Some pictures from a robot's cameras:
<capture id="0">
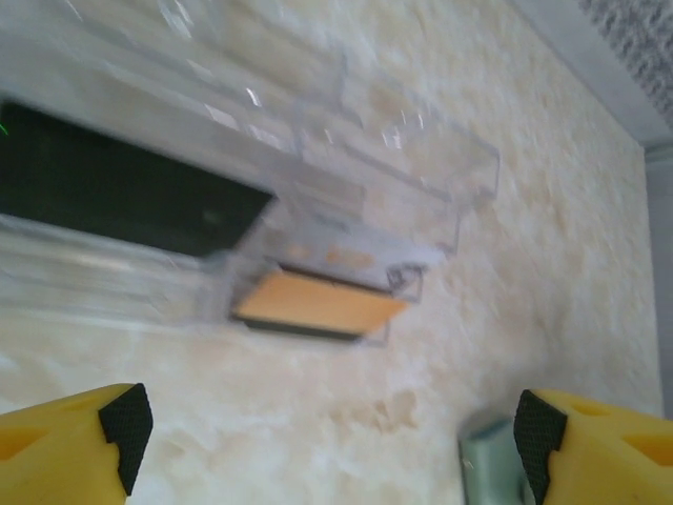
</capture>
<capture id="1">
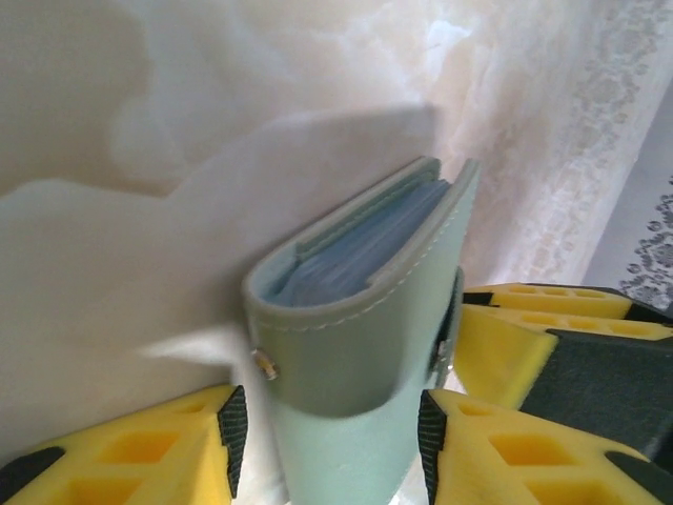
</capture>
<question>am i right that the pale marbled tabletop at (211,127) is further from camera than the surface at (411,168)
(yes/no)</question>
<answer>no</answer>
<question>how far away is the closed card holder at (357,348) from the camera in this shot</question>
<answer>about 8.1 centimetres</answer>
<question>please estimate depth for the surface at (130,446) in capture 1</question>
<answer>about 7.1 centimetres</answer>
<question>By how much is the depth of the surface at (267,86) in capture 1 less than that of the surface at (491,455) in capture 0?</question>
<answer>24.0 centimetres</answer>
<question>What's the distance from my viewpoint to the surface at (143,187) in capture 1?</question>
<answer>about 6.2 centimetres</answer>
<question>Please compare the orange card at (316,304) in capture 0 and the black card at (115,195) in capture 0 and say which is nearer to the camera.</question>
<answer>the black card</answer>
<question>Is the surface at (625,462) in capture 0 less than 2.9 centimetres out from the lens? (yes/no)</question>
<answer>no</answer>
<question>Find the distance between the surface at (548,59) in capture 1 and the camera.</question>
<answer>about 16.1 centimetres</answer>
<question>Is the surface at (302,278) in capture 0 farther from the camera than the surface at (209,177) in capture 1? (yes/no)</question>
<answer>yes</answer>
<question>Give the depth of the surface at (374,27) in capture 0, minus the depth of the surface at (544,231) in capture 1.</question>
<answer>4.0 centimetres</answer>
